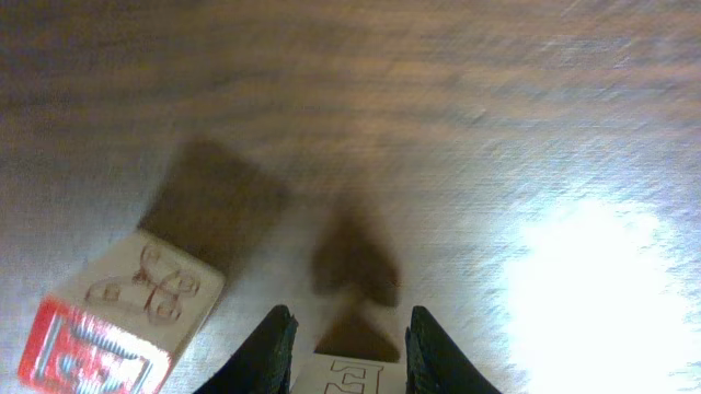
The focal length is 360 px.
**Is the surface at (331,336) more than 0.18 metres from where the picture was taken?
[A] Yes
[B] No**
B

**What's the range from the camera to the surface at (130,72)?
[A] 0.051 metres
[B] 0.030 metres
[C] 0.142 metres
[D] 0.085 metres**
D

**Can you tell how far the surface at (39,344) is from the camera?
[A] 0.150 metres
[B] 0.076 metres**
B

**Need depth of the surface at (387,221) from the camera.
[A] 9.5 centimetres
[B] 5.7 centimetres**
A

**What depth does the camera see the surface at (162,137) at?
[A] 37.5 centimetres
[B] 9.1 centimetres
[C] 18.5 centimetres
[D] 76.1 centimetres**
B

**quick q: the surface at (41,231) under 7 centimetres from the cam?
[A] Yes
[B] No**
B

